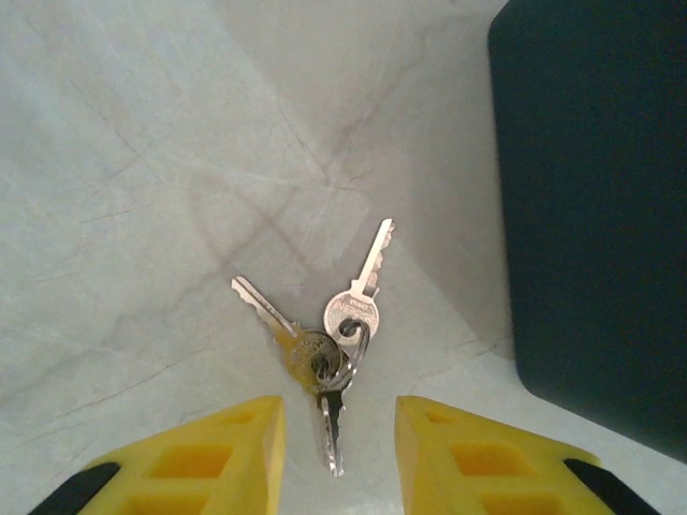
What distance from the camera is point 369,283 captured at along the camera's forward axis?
126 mm

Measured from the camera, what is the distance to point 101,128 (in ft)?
0.378

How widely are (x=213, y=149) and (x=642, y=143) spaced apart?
0.333 ft

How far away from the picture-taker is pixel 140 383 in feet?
0.381

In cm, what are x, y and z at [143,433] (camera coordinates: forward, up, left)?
(11.6, -4.9, 5.4)

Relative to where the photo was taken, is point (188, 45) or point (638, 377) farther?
point (188, 45)

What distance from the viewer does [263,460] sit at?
0.070 m

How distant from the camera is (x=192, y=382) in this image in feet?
0.388

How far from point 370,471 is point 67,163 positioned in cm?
12.3

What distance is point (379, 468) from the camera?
12.6 cm

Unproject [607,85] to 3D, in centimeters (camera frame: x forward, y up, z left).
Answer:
(8.4, 3.5, -5.5)

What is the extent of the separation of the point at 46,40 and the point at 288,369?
0.369 feet

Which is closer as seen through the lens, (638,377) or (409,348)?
(638,377)

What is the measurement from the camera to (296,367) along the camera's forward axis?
0.121 metres

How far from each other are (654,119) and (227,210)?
0.327 ft

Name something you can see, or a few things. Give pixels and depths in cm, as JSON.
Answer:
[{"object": "dark blue tin", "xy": [596, 204], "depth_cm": 9.0}]

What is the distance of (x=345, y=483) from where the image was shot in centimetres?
12.4
